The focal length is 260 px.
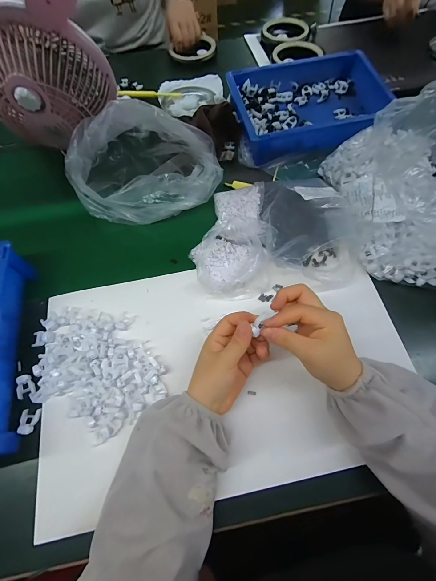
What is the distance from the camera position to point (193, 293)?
41.3 cm

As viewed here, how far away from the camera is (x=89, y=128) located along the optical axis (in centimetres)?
43.2

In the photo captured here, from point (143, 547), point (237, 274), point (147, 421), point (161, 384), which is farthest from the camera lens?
point (237, 274)

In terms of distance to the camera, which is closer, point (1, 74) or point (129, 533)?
point (129, 533)

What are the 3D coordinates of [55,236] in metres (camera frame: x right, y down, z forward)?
(-0.339, -0.114, 0.547)

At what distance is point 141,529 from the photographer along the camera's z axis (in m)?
0.240

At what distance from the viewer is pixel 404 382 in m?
0.284

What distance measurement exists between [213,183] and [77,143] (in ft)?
0.784

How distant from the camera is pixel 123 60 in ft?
2.496

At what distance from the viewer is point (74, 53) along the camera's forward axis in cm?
41.6

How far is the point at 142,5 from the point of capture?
712 mm

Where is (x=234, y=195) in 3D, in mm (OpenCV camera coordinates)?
(29, -169, 464)

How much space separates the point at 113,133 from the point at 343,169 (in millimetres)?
406

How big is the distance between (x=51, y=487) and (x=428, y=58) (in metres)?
1.177

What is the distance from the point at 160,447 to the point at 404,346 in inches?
13.76

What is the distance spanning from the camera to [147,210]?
471 mm

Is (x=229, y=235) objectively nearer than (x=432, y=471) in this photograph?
No

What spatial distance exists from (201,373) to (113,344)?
0.151 metres

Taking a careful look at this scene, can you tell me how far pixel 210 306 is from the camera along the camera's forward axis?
40.3cm

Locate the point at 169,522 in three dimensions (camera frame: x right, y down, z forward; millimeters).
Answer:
(-46, 221, 250)

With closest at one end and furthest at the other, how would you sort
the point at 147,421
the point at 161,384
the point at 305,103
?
the point at 147,421 < the point at 161,384 < the point at 305,103

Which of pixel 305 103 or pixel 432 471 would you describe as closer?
pixel 432 471

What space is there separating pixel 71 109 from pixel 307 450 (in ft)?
2.050
